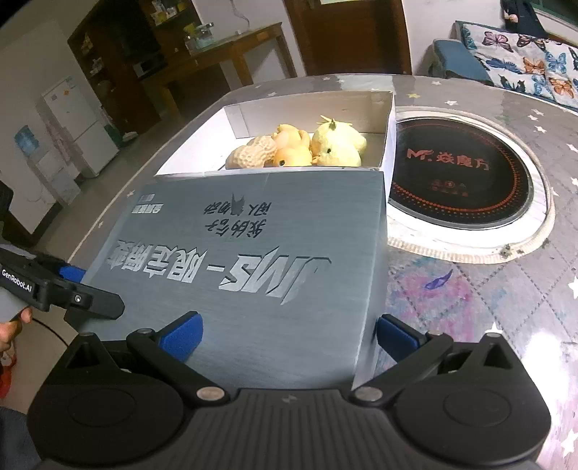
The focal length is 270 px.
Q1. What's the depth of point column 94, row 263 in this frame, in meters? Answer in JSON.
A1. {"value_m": 0.226}

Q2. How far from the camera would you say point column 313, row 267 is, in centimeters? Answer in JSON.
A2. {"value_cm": 14.5}

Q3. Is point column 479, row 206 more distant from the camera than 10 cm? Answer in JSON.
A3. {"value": true}

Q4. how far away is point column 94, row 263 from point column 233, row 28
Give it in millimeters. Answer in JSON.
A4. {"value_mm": 2430}

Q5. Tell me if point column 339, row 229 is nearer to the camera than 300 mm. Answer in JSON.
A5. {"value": true}

